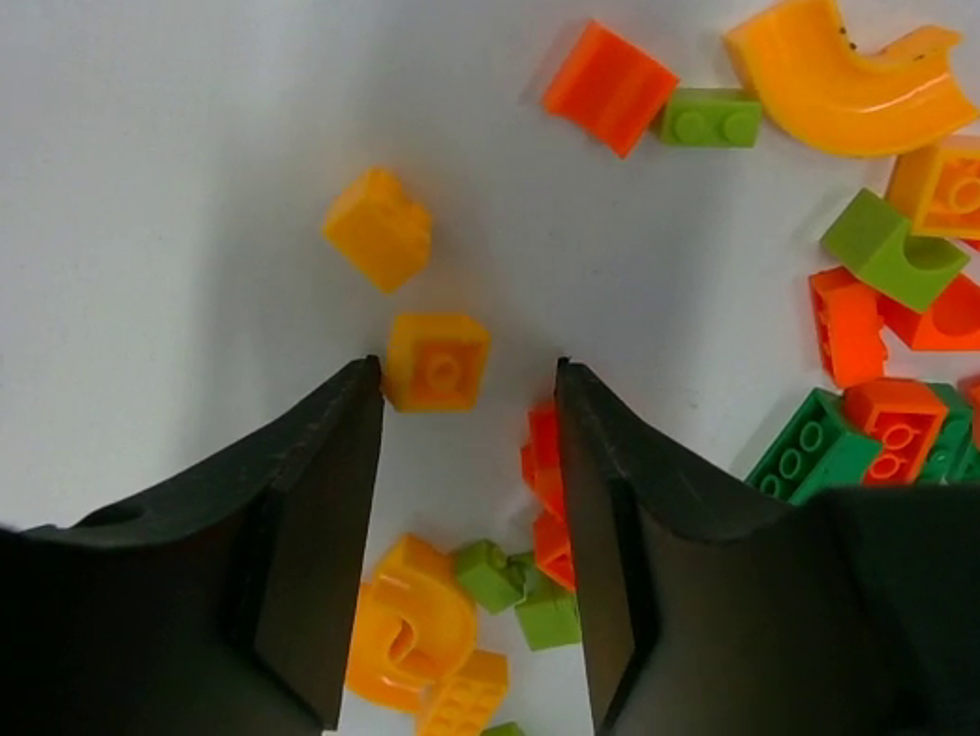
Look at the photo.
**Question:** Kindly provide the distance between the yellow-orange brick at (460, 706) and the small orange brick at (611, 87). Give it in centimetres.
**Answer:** ~16 centimetres

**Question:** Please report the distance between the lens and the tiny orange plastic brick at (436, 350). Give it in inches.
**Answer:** The depth is 5 inches.

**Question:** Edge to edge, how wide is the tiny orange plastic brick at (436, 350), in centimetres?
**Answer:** That'd be about 2 centimetres.

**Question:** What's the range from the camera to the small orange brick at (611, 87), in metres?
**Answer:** Roughly 0.12 metres from the viewpoint.

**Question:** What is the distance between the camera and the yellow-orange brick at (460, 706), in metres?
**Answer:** The yellow-orange brick at (460, 706) sits about 0.19 metres away.

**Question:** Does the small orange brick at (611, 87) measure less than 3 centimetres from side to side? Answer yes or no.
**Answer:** Yes

